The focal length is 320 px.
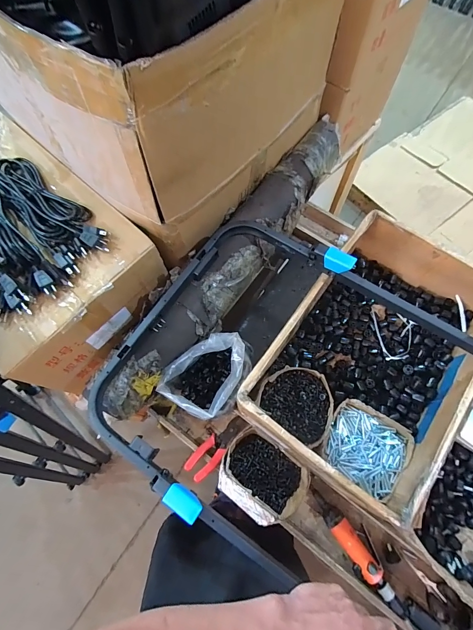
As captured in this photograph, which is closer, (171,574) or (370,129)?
(171,574)

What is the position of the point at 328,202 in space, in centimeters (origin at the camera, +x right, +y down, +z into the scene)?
(39.4, -48.4, 137.8)

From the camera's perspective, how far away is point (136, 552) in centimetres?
121.4

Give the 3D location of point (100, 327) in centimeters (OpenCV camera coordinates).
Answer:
(-27.1, 2.6, 64.0)

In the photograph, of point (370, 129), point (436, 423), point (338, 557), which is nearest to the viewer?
point (436, 423)

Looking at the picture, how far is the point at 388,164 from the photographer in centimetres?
174.7

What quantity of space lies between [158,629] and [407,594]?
22.93 inches

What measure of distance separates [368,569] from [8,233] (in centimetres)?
93.8

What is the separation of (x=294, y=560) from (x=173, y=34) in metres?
1.354

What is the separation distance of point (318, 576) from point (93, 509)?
0.879m

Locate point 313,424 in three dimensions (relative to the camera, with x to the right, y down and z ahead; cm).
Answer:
(15.8, 22.4, 65.4)

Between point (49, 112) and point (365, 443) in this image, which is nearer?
point (49, 112)

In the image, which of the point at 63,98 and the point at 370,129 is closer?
the point at 63,98

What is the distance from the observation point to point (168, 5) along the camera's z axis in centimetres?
33.1

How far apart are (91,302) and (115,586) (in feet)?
3.889

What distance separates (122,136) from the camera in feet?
1.438

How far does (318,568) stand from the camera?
3.598ft

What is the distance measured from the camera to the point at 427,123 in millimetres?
1878

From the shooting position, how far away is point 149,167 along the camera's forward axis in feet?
1.561

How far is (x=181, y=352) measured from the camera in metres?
0.649

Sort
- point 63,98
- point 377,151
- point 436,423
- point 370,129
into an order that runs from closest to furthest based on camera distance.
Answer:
1. point 63,98
2. point 436,423
3. point 370,129
4. point 377,151

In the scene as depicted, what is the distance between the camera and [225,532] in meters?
0.465

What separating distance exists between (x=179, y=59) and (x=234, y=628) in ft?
2.154
